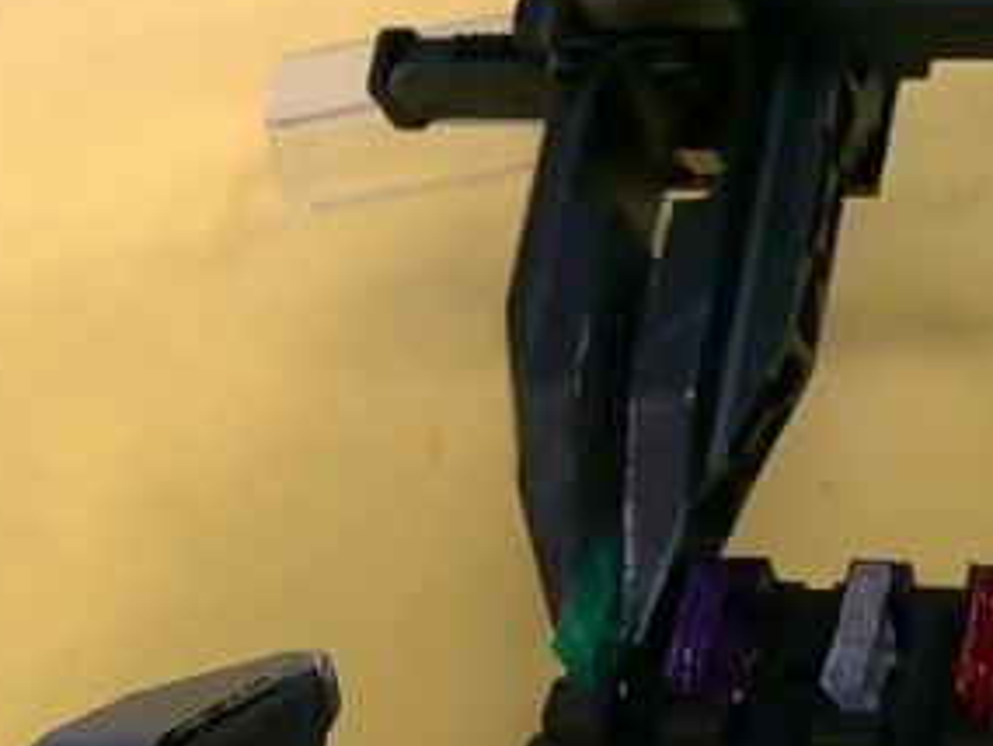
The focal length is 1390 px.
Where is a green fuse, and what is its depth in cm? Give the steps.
Location: (583, 643)
Endpoints: (581, 684), (592, 542)
Size in the image = sqrt((592 - 581)**2 + (684 - 542)**2) = 142 px
True size ~ 1.7 cm
Distance = focal length * true size / size in the image = 1390 * 1.7 / 142 = 16.6 cm
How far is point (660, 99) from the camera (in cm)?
17.6
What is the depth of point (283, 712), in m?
0.093
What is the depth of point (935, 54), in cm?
16.6
